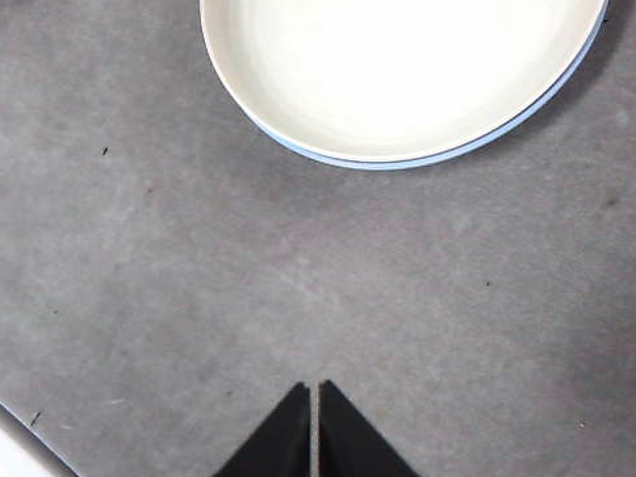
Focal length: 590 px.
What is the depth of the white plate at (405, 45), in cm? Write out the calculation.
True span ≈ 18.0 cm
Edges: (210, 58), (584, 58)
Span in pixels = 584 - 210 = 374 px
Depth = focal length * true span / span in pixels = 590 * 18.0 / 374 = 28.4 cm
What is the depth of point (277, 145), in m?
0.327
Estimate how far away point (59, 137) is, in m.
0.369
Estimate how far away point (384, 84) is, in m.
0.305
